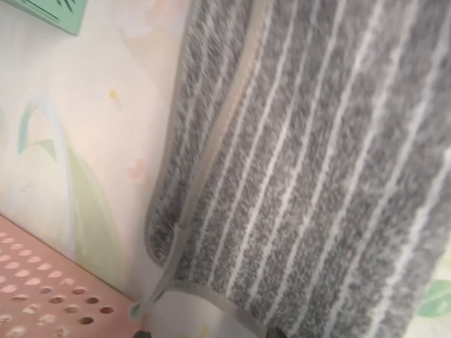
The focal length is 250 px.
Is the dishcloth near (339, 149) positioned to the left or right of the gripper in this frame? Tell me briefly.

Confirmed: right.

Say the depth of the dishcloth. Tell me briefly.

It's about 10.9 centimeters away.

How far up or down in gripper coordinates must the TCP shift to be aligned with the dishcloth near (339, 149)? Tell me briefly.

You'd move 5.3 centimeters up.

